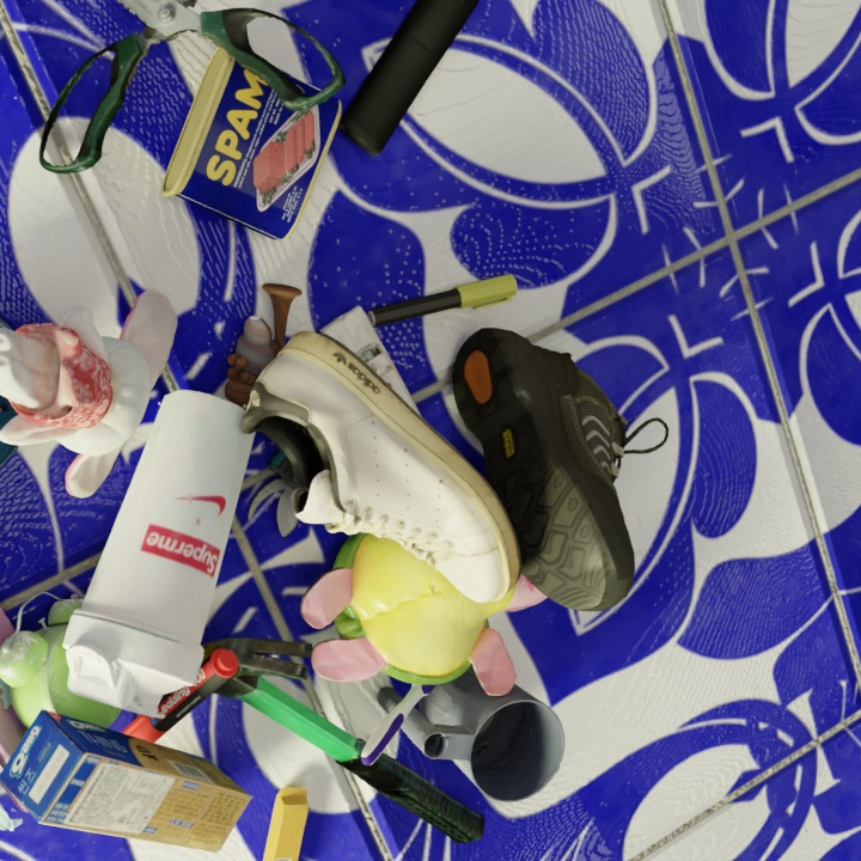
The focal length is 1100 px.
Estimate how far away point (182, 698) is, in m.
0.790
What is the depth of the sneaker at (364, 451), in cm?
77.3
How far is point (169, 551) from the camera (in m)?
0.718
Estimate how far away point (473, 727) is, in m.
0.843
